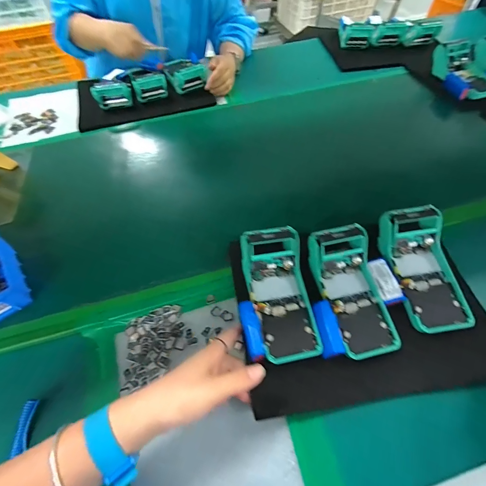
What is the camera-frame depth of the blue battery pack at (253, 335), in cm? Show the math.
Edge pixels: (245, 301), (258, 361)
Physical size parallel to the image plane ≈ 7.8 cm
Size in the image = sqrt((258 - 245)^2 + (361 - 301)^2) = 61 px
Focal length ≈ 280 px
Depth = focal length * physical size / size in the image = 280 * 7.8 / 61 = 35.8 cm
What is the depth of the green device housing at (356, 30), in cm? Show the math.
Edge pixels: (338, 25), (378, 25)
Physical size parallel to the image plane ≈ 12.3 cm
Size in the image = 378 - 338 = 40 px
Depth = focal length * physical size / size in the image = 280 * 12.3 / 40 = 86.1 cm
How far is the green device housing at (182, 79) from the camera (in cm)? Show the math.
Edge pixels: (163, 70), (209, 71)
Physical size parallel to the image plane ≈ 12.4 cm
Size in the image = sqrt((209 - 163)^2 + (71 - 70)^2) = 46 px
Depth = focal length * physical size / size in the image = 280 * 12.4 / 46 = 75.5 cm
